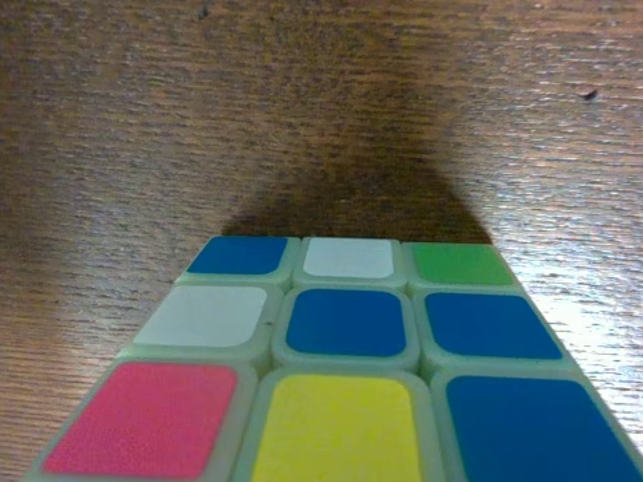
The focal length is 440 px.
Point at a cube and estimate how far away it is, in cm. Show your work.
Position in the image: (342, 427)
Endpoints: (249, 425), (434, 425)
Size in pixels = 434 - 249 = 185 px
Actual size ≈ 1.9 cm
Depth = focal length × actual size / size in pixels = 440 × 1.9 / 185 = 4.5 cm
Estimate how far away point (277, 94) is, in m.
0.077
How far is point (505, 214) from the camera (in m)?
0.082
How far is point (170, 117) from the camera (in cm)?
8.0
